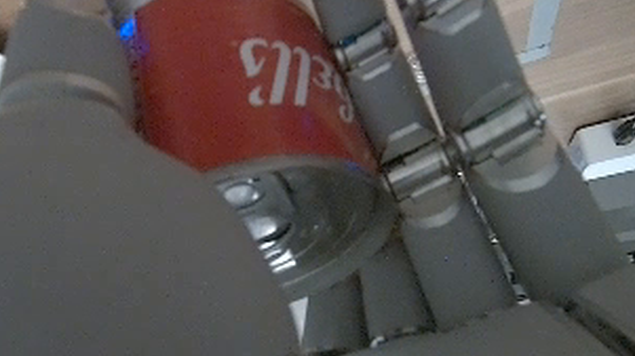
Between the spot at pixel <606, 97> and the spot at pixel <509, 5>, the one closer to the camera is the spot at pixel <509, 5>.
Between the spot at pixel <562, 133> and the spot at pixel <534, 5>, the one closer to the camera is the spot at pixel <534, 5>.
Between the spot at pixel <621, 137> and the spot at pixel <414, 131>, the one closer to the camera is the spot at pixel <414, 131>.
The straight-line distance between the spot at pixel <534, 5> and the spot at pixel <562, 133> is 12 in.
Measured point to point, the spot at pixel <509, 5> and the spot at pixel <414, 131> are 12 in apart.
